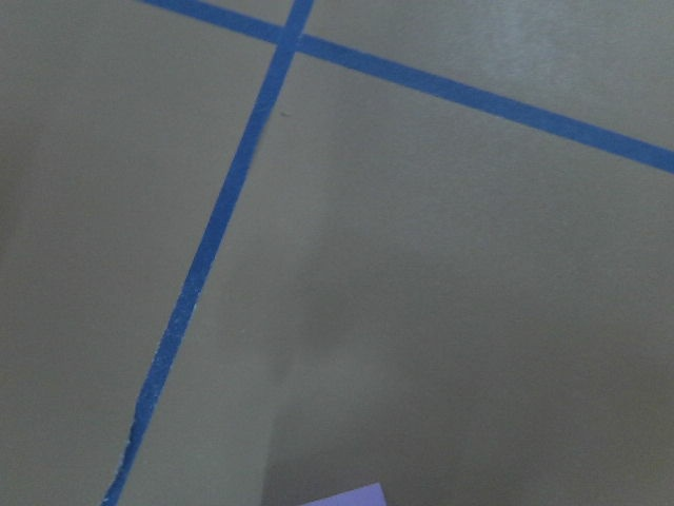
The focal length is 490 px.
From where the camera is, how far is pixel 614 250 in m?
0.227

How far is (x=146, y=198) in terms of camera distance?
0.824 ft

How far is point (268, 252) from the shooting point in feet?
0.796

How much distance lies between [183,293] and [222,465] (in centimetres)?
8.6

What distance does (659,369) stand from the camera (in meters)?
0.222

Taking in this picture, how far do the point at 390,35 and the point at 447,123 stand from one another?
54 millimetres

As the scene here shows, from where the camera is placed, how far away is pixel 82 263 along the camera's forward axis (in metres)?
0.252

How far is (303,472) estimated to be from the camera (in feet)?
0.762

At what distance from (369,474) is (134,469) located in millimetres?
116

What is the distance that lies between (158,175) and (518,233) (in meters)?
0.182

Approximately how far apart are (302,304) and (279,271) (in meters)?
0.020

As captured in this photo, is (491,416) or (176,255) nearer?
(491,416)

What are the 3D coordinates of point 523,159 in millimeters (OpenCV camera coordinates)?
(90, -45, 234)

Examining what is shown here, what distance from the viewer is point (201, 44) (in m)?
0.255

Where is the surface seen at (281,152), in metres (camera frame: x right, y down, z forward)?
(-0.027, -0.050, 0.246)

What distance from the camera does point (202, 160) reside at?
0.250 meters

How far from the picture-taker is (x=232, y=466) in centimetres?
23.6

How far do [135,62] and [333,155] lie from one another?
0.118m

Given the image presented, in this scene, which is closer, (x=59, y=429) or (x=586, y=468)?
(x=586, y=468)

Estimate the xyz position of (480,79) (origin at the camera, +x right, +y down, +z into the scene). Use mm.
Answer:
(71, -85, 239)
